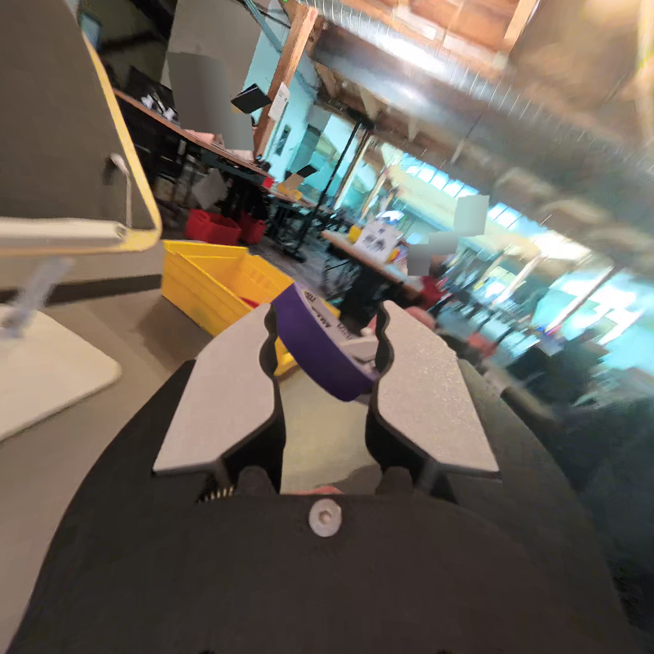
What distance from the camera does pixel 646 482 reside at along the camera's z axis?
10.44 inches

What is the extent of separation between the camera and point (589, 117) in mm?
2752

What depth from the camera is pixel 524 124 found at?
10.859 feet

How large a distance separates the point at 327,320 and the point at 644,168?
172.20 inches

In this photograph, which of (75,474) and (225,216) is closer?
(75,474)

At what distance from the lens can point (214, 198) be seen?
131.02 inches

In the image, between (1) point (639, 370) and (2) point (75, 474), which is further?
(1) point (639, 370)

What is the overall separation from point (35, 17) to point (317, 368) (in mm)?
398

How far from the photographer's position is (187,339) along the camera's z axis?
451 millimetres

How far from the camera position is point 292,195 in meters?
3.746

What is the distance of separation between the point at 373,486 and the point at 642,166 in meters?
4.314

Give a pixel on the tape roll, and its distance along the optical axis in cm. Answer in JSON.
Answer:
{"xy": [318, 354], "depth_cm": 16.6}

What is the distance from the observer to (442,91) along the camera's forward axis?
11.380ft

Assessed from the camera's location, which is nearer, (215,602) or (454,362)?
(215,602)

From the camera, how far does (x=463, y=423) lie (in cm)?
7.0

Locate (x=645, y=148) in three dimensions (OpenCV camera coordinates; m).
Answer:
(3.121, -1.755, 2.690)

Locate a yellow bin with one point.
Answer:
(219, 283)

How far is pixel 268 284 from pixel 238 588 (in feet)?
2.055

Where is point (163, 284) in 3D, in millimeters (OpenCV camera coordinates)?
(-299, -78, 502)
